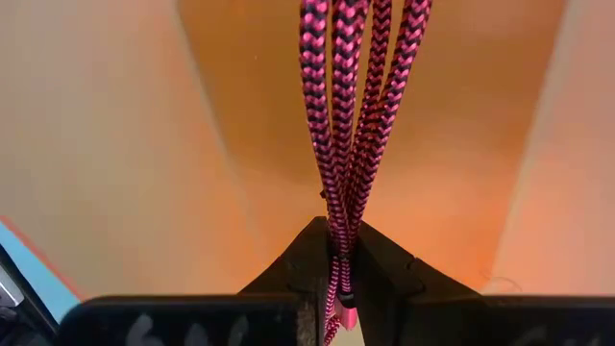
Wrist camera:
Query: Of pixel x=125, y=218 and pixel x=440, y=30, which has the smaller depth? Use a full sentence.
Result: Of pixel x=440, y=30 and pixel x=125, y=218, the one nearer the lens is pixel x=440, y=30.
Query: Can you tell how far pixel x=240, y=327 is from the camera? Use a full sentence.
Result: Seen from the camera, pixel x=240, y=327 lies at a depth of 1.4 in.
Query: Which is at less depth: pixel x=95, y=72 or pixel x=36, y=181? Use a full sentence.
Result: In the depth comparison of pixel x=95, y=72 and pixel x=36, y=181, the closer one is pixel x=95, y=72.
